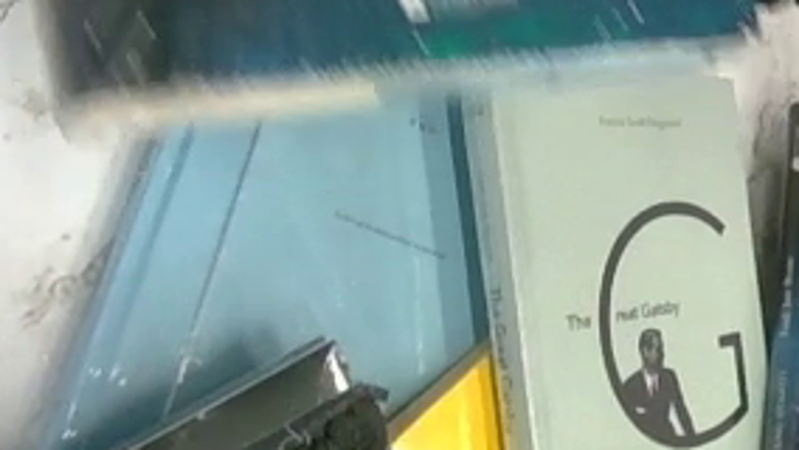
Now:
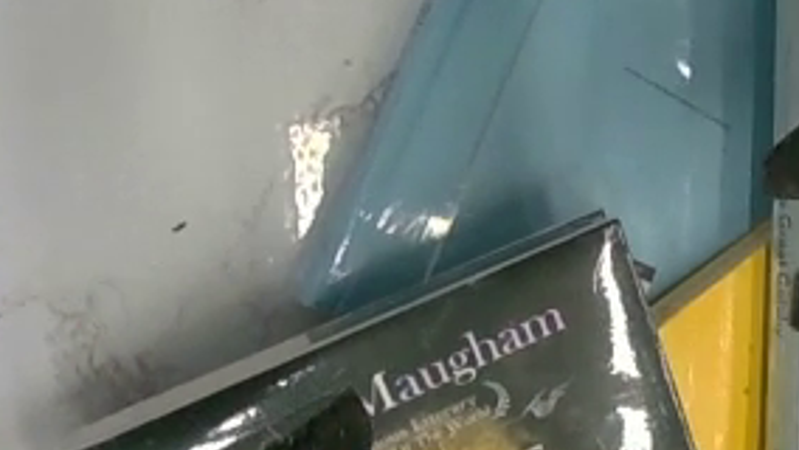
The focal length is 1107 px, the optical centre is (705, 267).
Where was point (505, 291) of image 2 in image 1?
[234, 419]
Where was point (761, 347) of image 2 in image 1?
[497, 449]
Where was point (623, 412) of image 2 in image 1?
out of view
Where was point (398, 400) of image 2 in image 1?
out of view
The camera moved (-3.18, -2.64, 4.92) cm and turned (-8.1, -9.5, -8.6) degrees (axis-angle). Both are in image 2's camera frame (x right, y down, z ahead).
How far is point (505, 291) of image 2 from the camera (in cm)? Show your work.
In image 1: (234, 419)
Lens distortion: small
Without the rotation = (234, 419) rotated by (8.1, 9.5, 8.6) degrees = (435, 203)
Shift in y = 203 - 291 = -88 px
Pixels from centre = 203 - 267 = -64 px
Depth = (focal length · move down - pixels from centre · move ahead) / shift = (1107 · (-2.64) - (-64) · 4.92) / (-88) = (-2922.48 - (-314.88)) / (-88) = -2607.6 / (-88) = 29.6 cm
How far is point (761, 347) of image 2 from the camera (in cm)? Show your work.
In image 1: (497, 449)
Lens distortion: small
Without the rotation = (497, 449) rotated by (8.1, 9.5, 8.6) degrees = (671, 271)
Shift in x = 671 - 761 = -90 px
Pixels from centre = 671 - 705 = -34 px
Depth = (focal length · move right - pixels from centre · move ahead) / shift = (1107 · (-3.18) - (-34) · 4.92) / (-90) = (-3520.26 - (-167.28)) / (-90) = -3352.98 / (-90) = 37.3 cm
